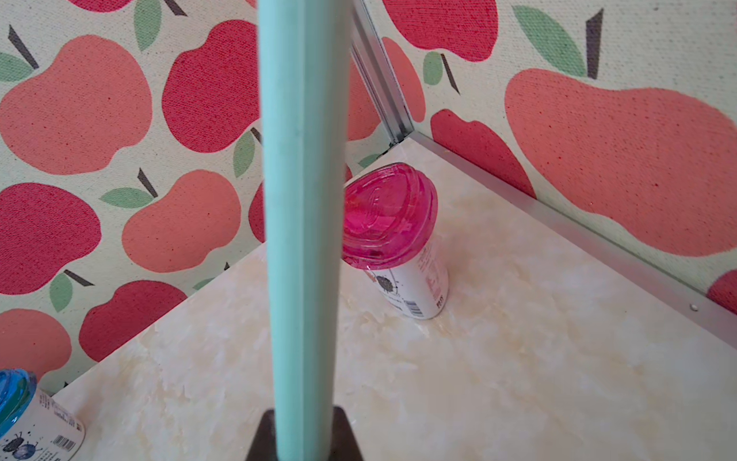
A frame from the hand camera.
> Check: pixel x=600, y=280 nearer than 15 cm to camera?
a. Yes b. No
b.
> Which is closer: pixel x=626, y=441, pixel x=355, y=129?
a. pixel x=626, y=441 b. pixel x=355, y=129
a.
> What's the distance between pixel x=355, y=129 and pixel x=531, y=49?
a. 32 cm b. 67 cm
a.
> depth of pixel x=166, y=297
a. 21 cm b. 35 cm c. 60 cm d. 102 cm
c.
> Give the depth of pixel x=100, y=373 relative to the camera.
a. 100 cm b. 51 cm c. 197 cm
b.
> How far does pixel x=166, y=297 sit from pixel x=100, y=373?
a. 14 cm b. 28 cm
a.
